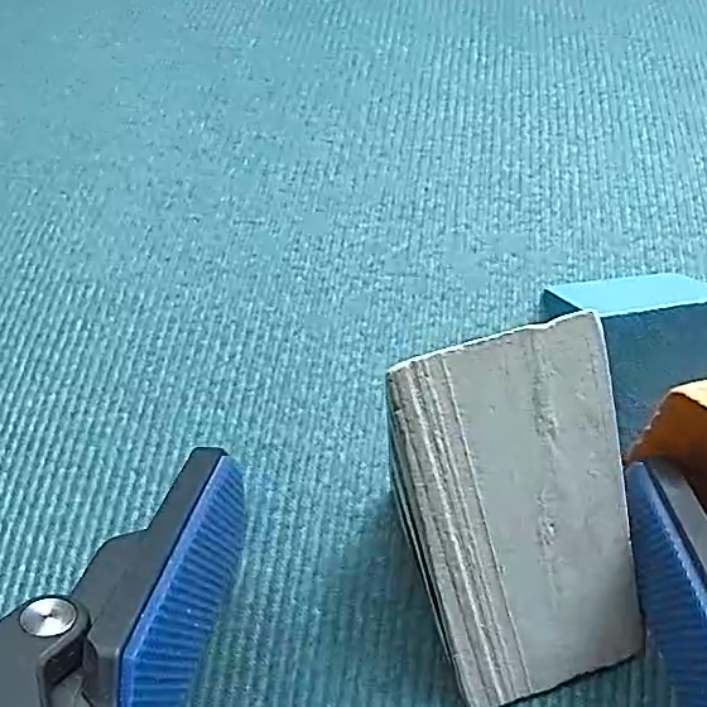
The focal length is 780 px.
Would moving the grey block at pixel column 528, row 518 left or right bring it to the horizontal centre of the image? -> left
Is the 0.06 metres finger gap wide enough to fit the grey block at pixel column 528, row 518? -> Yep
